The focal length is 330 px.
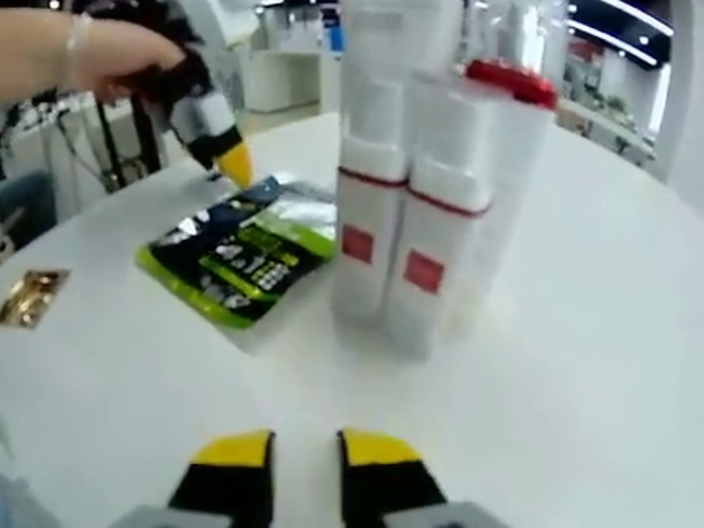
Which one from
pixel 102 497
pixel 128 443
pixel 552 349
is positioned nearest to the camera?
pixel 102 497

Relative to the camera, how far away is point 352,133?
0.376ft

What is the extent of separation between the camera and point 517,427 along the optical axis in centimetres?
12.8

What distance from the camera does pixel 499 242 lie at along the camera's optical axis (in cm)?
13.0

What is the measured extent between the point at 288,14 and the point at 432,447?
14.935ft

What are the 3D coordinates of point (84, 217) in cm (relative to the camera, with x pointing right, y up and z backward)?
(-26.5, 5.4, -24.8)

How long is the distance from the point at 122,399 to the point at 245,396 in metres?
0.07

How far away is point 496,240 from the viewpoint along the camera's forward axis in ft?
0.42

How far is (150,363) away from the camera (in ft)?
0.46

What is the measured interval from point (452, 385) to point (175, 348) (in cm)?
14.2

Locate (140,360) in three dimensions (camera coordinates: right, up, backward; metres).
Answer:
(-0.109, -0.049, -0.139)

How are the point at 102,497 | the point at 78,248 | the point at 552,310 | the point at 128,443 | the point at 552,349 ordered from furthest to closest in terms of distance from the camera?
the point at 78,248 → the point at 552,310 → the point at 552,349 → the point at 128,443 → the point at 102,497

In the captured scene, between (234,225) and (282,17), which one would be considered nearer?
(234,225)

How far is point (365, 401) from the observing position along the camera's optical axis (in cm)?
13.7

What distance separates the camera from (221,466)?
7.6 centimetres

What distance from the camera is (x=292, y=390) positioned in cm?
13.9

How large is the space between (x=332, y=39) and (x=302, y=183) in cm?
267.9

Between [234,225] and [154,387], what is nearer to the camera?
[154,387]

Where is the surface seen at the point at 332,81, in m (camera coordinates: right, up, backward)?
(-0.112, 1.494, -2.391)

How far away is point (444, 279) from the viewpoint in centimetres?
12.1

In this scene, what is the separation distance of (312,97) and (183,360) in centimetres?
354.4

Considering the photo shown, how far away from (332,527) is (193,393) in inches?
3.42

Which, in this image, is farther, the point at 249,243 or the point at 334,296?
the point at 249,243
